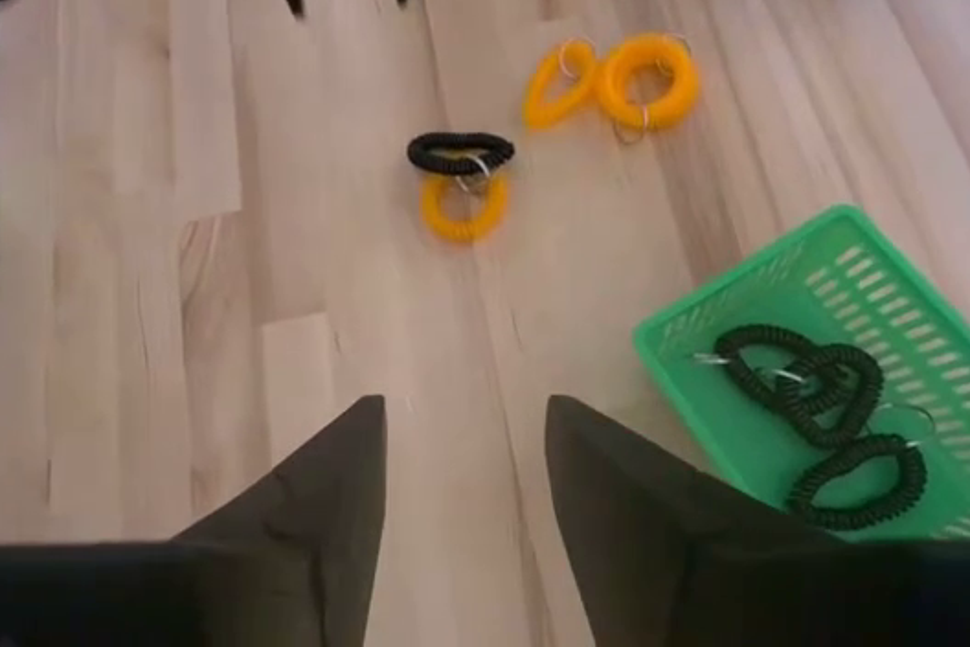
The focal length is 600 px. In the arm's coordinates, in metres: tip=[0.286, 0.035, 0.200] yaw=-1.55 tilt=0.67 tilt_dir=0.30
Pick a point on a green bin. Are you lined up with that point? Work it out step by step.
Green bin: at (803, 300)
Spot straight below the gripper: (519, 468)
Error right in the image ≈ 0.147 m
Error up in the image ≈ 0.082 m
Image right, in the arm's axes = (cos(yaw), sin(yaw)) = (cos(-1.55), sin(-1.55)) = (0.021, -1.000)
Image up, in the arm's axes = (-sin(yaw), cos(yaw)) = (1.000, 0.021)
Move = error right × image right + error up × image up = 0.147 × (0.021, -1.000) + 0.082 × (1.000, 0.021) = (0.085, -0.145) m
Target = tip + move = (0.286, 0.035) + (0.085, -0.145) = (0.371, -0.110) m
Length of the move = √(0.085² + (-0.145)²) = 0.168 m
Lined up (within 0.02 m)? 0.168 ≥ 0.02, so no
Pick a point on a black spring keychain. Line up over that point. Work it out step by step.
Black spring keychain: at (458, 151)
Spot straight below the gripper: (519, 468)
Error right in the image ≈ -0.028 m
Error up in the image ≈ 0.187 m
Image right, in the arm's axes = (cos(yaw), sin(yaw)) = (cos(-1.55), sin(-1.55)) = (0.021, -1.000)
Image up, in the arm's axes = (-sin(yaw), cos(yaw)) = (1.000, 0.021)
Move = error right × image right + error up × image up = -0.028 × (0.021, -1.000) + 0.187 × (1.000, 0.021) = (0.186, 0.032) m
Target = tip + move = (0.286, 0.035) + (0.186, 0.032) = (0.472, 0.067) m
Length of the move = √(0.186² + 0.032²) = 0.189 m
Lined up before the move (within 0.02 m)? 0.189 ≥ 0.02, so no
